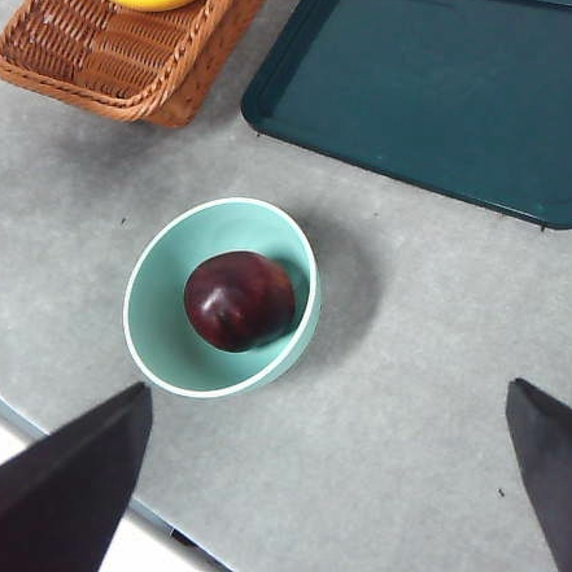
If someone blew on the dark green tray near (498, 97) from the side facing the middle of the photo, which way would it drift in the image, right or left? Right
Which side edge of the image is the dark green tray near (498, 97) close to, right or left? Right
